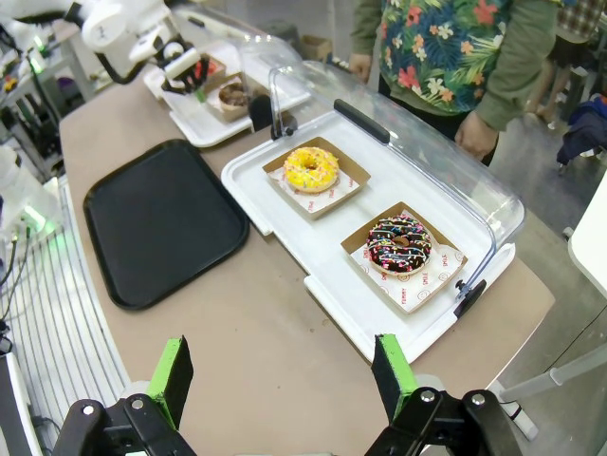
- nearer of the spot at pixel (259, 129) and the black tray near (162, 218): the black tray near (162, 218)
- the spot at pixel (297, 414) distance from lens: 39.3 centimetres
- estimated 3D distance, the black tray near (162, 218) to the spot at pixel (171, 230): 3.5 centimetres
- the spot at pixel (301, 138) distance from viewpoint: 65.1 centimetres
